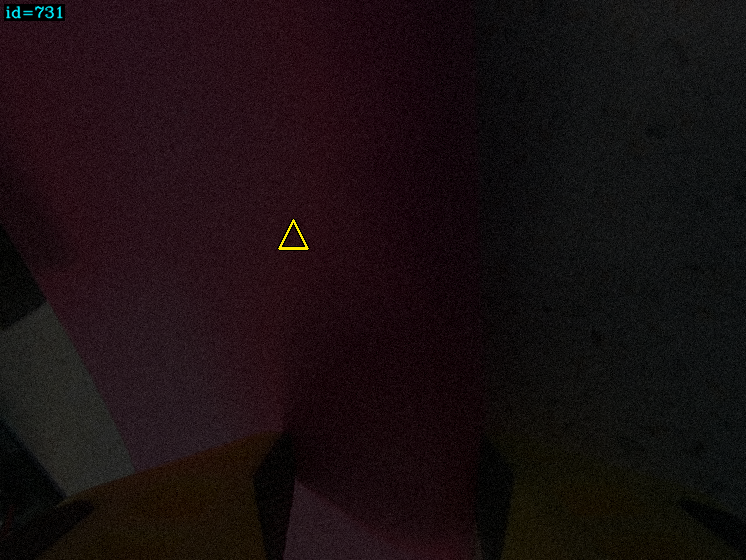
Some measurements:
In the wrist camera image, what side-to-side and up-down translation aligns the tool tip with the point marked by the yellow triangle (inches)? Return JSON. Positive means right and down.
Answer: {"right_in": -0.6, "down_in": -1.9}
